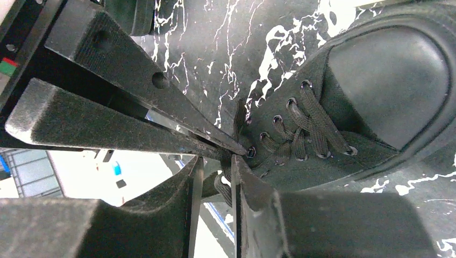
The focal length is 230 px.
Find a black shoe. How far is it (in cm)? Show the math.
Location: (356, 117)
Opposite edges: (329, 41), (394, 171)
Span in the image = √((394 − 329)² + (171 − 41)²) = 145 px
True span ≈ 8.2 cm
Depth = focal length × true span ÷ span in the image = 230 × 8.2 ÷ 145 = 13.0 cm
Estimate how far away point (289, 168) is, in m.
0.169
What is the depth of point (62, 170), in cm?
215.7
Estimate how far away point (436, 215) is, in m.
0.147
